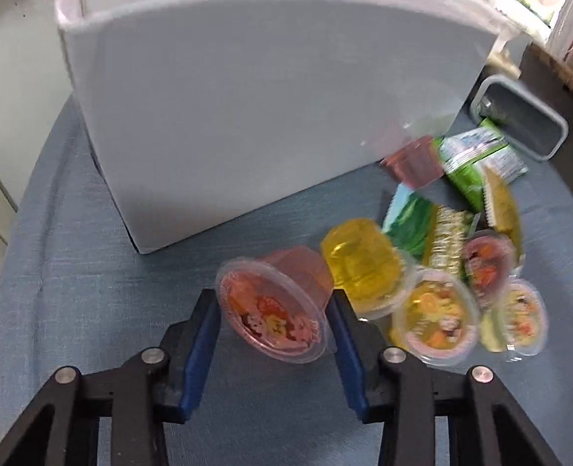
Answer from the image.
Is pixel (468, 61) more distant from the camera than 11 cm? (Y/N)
Y

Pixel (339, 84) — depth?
12.6 cm

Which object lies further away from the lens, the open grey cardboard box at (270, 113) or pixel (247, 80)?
the open grey cardboard box at (270, 113)

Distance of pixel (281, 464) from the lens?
10.6 cm

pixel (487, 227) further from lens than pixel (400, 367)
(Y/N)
Y

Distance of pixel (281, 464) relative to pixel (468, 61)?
27.3 cm

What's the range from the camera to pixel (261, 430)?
11.4 cm

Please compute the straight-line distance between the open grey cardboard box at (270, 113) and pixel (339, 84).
3.7 cm

